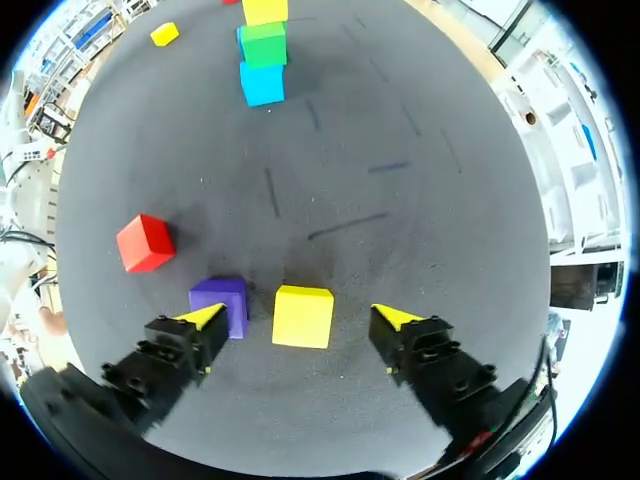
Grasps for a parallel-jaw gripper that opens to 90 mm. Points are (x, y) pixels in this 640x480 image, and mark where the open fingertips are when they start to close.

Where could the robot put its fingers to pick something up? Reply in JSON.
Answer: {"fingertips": [[262, 306], [345, 311]]}

